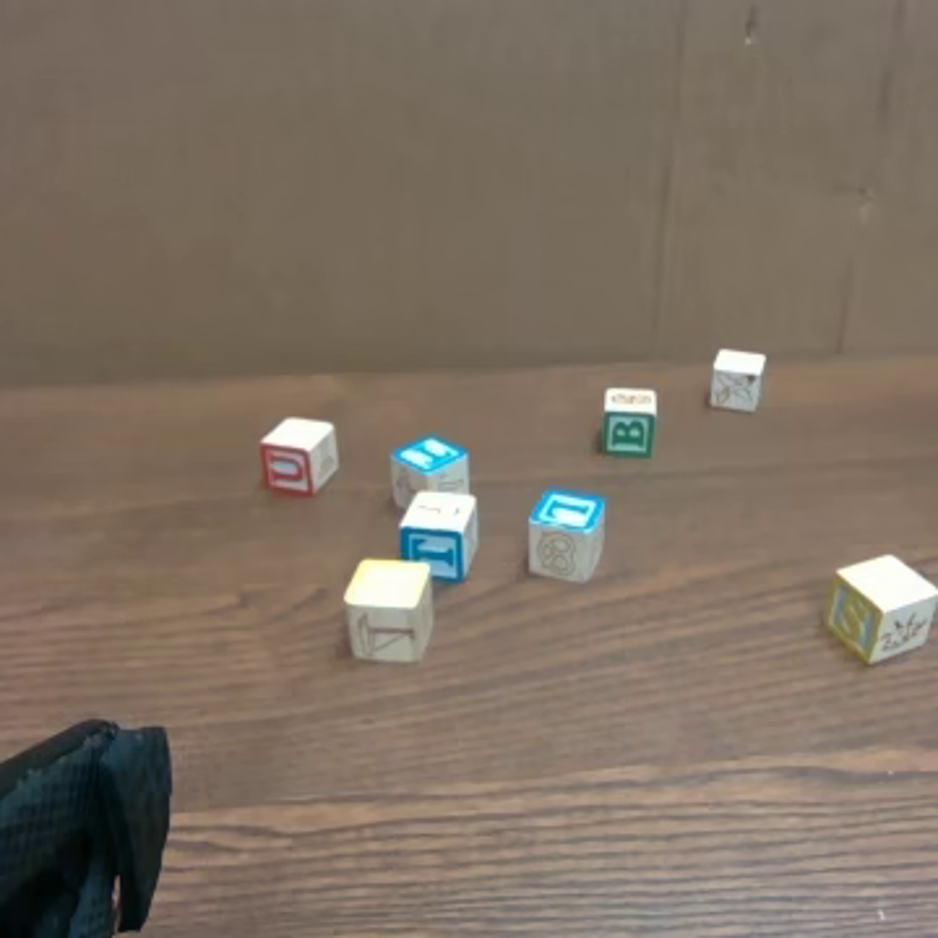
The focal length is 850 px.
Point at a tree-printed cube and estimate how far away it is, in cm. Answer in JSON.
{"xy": [881, 611], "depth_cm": 33.9}
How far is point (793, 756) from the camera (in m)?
0.311
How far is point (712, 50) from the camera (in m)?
0.548
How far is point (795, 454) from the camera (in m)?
0.514
